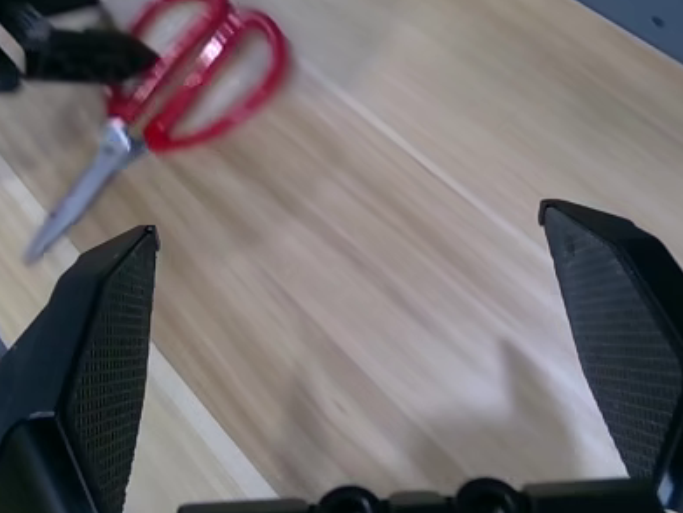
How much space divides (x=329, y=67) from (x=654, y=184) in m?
0.139

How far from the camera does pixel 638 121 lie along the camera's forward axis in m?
0.263

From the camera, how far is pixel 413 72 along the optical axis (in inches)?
11.34

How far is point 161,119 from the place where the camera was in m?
0.302

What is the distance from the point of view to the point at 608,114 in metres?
0.266

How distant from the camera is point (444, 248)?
0.266 metres

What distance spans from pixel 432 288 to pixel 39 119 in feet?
0.691

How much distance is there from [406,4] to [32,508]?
26.6 cm

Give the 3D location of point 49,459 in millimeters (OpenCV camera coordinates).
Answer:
(-35, 25, 84)

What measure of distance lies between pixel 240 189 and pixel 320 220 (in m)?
0.039

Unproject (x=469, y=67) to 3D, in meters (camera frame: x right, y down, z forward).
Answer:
(0.053, -0.079, 0.284)

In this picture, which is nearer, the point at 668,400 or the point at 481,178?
the point at 668,400

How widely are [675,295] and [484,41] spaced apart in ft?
0.704

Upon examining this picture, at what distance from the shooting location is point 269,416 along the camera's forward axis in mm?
266

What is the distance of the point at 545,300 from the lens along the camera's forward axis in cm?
25.4

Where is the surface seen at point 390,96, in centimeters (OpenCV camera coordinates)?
(2.1, -6.8, 28.7)

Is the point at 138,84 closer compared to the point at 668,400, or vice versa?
the point at 668,400

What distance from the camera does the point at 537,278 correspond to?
257mm

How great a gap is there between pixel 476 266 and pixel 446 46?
97 mm

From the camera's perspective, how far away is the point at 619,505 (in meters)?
0.065
